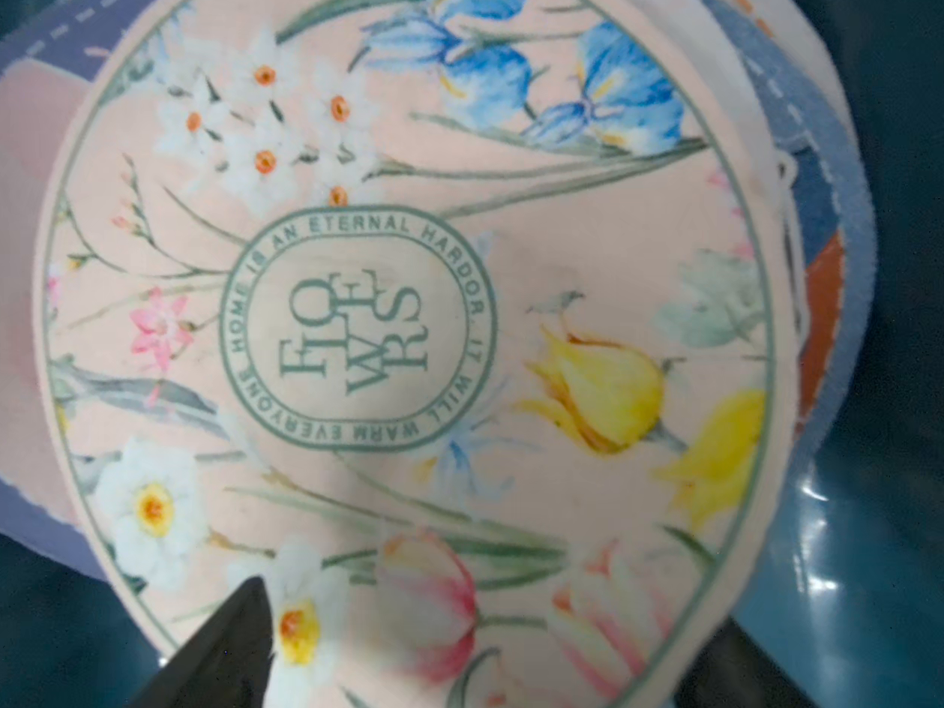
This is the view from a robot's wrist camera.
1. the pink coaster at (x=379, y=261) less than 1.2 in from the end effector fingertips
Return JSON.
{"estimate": false}
